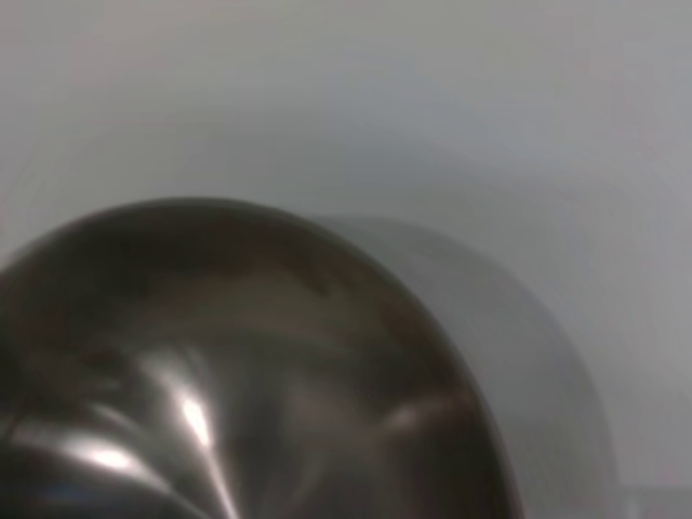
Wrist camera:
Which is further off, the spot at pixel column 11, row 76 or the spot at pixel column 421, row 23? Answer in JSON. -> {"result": "spot at pixel column 11, row 76"}
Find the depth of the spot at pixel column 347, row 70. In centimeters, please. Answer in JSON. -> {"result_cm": 28.7}
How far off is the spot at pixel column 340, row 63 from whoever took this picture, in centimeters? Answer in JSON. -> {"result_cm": 28.8}
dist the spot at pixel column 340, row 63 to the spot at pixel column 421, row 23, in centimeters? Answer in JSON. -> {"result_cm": 3.8}
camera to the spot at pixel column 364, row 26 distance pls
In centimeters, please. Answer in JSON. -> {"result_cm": 28.8}
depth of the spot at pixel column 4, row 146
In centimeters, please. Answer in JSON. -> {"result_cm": 32.0}
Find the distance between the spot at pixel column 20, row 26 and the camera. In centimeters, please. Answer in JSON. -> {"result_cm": 33.0}
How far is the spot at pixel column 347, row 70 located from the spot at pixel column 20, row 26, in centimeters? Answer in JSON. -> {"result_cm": 17.4}
